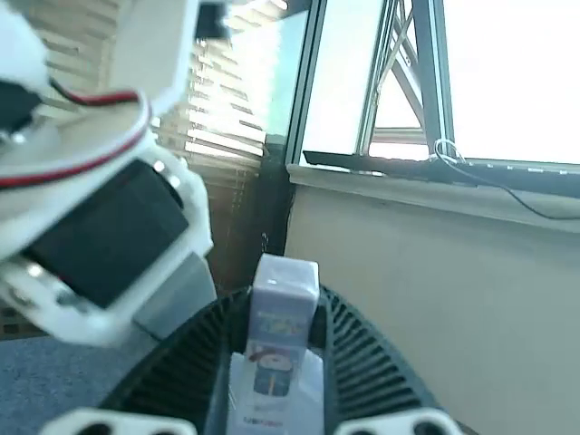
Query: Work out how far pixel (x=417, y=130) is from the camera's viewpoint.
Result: Approximately 44.4 in
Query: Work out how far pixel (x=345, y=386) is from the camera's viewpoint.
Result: Approximately 3.4 in
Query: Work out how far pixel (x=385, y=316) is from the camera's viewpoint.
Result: Approximately 21.9 in
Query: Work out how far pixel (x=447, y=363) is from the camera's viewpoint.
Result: Approximately 19.0 in
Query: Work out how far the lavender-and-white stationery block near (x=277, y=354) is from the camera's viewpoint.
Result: Approximately 4.7 in
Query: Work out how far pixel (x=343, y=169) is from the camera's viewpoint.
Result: Approximately 23.0 in
